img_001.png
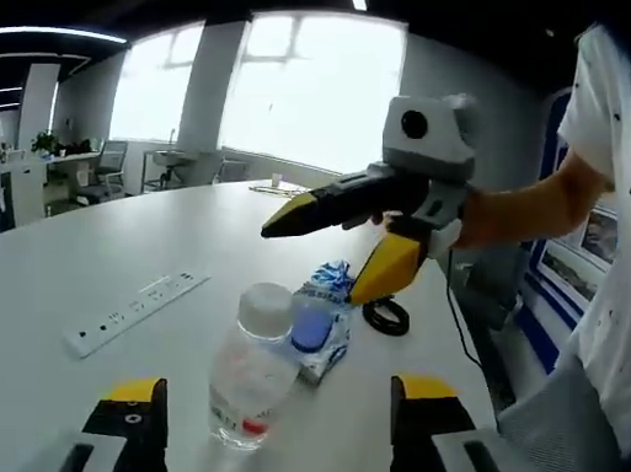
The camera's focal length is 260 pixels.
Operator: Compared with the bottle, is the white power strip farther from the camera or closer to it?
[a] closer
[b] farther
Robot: b
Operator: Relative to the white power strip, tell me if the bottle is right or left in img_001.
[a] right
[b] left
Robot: a
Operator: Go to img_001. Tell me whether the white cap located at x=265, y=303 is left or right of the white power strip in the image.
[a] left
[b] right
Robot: b
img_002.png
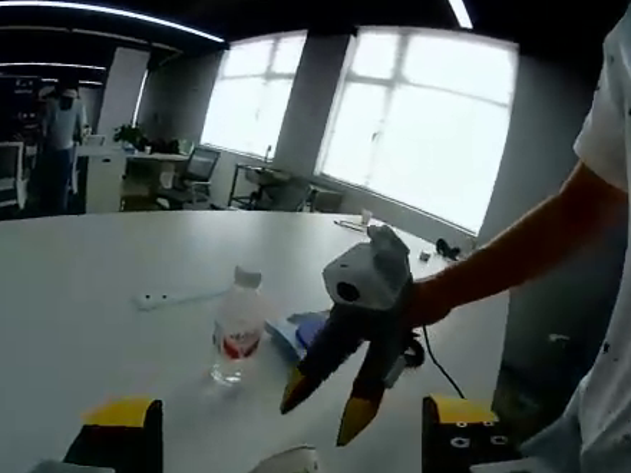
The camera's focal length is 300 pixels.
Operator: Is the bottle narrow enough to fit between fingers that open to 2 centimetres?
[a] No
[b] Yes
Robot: a
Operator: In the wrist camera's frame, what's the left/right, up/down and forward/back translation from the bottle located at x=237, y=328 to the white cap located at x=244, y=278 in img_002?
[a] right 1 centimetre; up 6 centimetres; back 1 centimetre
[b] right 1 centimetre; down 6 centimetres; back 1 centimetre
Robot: a
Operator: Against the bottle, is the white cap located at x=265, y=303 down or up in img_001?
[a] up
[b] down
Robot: a
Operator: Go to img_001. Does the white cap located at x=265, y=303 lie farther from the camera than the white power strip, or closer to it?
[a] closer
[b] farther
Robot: a
